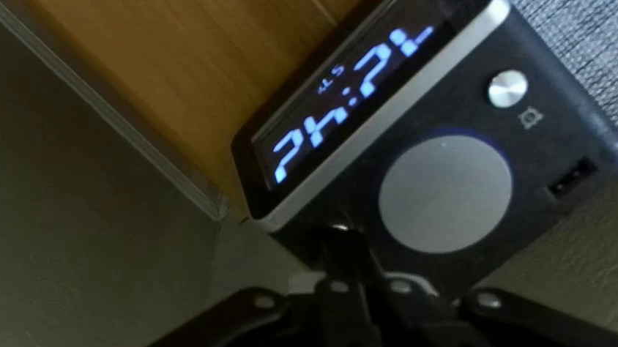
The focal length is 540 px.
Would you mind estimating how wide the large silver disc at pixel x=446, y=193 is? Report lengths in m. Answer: ~0.040 m
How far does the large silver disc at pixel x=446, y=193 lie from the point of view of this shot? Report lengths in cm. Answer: ~16.2 cm
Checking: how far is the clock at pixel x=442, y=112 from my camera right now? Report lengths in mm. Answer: ~155 mm
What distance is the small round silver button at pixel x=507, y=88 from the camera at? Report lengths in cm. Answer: ~15.0 cm
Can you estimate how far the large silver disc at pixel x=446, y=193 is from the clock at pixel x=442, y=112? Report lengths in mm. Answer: ~25 mm
